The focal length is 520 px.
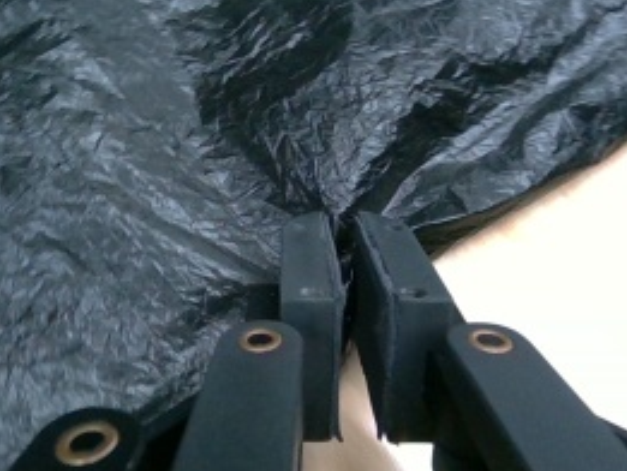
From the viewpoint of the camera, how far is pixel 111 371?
0.096 m

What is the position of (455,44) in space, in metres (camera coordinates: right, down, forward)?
(0.035, -0.047, 0.129)

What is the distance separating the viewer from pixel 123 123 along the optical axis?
0.400ft

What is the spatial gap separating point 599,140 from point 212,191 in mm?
91

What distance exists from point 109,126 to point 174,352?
0.191 ft

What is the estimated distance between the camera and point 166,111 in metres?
0.123

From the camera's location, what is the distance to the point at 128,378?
3.73 inches

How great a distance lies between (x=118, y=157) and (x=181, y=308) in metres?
0.041

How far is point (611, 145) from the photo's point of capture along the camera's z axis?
12.5cm

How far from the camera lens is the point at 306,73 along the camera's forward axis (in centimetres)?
12.5

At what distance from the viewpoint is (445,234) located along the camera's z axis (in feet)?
0.367

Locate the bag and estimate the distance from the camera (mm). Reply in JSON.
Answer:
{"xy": [85, 121], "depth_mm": 122}

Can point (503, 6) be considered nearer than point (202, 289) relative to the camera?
No

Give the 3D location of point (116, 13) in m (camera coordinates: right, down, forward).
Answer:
(-0.052, -0.059, 0.135)

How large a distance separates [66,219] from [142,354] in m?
0.037

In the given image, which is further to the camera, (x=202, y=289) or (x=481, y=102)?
(x=481, y=102)

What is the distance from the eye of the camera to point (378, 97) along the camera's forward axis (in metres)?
0.122
